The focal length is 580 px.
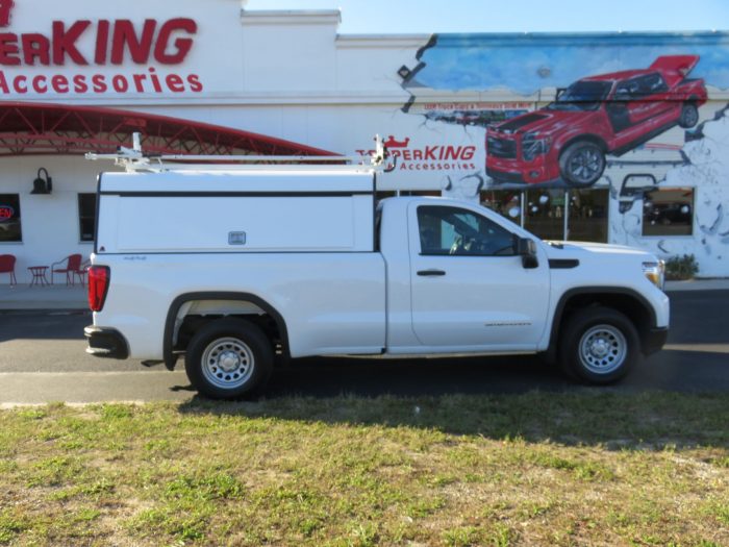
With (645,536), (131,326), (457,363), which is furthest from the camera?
(457,363)

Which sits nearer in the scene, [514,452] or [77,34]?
[514,452]

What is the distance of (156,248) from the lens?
5.44 meters

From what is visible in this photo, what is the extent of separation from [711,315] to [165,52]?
13567mm

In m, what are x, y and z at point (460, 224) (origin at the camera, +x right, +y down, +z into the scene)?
(0.98, -0.50, 5.89)

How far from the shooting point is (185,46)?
1468 centimetres

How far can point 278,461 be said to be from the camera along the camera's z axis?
13.1ft

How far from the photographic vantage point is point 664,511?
3.24 meters

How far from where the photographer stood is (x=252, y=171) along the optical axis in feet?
19.2

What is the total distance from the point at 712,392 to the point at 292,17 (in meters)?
12.9

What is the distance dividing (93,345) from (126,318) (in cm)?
43

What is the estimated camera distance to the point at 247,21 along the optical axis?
48.2 feet

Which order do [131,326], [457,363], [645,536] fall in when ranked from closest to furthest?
[645,536] → [131,326] → [457,363]

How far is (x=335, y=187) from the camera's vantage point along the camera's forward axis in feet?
18.5

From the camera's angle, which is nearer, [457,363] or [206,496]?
[206,496]

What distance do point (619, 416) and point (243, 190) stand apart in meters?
3.89

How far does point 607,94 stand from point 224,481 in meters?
14.8

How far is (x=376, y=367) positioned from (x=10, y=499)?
4126mm

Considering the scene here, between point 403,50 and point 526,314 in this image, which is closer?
point 526,314

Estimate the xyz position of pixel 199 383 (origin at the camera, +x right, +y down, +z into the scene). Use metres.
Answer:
(-1.57, 1.05, 5.54)

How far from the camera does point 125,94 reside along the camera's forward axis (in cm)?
1470

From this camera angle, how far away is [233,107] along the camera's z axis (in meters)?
14.9

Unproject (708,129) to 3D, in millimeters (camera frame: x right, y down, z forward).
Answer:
(9090, -3796, 15359)
